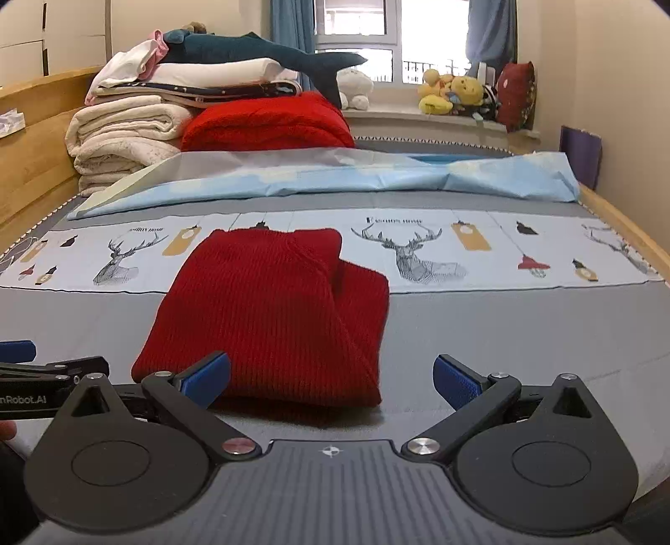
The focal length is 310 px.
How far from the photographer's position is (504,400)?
0.240ft

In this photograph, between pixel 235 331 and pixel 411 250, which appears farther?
pixel 411 250

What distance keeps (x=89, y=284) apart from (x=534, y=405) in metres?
0.71

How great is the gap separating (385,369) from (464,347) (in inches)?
4.31

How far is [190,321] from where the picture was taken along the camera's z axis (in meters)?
0.30

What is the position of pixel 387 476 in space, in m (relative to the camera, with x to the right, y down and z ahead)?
(0.010, 0.036, 0.049)

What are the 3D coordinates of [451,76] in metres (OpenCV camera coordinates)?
(0.600, -1.045, 1.265)

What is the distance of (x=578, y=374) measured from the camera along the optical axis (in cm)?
30.5

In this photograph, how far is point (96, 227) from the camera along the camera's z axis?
2.414 feet

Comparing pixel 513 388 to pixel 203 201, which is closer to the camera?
pixel 513 388

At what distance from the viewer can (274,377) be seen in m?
0.26

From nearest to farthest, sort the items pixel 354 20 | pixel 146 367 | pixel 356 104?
1. pixel 146 367
2. pixel 356 104
3. pixel 354 20

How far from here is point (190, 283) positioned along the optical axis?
1.105 ft

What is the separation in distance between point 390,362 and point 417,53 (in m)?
2.28

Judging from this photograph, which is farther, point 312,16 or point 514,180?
point 312,16

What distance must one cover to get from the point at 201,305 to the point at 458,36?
2.42 metres

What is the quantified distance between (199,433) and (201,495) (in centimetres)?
2.1

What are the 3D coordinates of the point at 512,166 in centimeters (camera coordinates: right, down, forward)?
(57.9, -37.5, 84.7)

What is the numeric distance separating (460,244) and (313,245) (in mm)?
327

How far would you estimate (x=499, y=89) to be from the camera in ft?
4.04

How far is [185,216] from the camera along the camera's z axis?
0.73 meters

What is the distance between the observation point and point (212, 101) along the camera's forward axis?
89.6 centimetres

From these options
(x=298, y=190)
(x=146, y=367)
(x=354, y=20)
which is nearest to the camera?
(x=146, y=367)
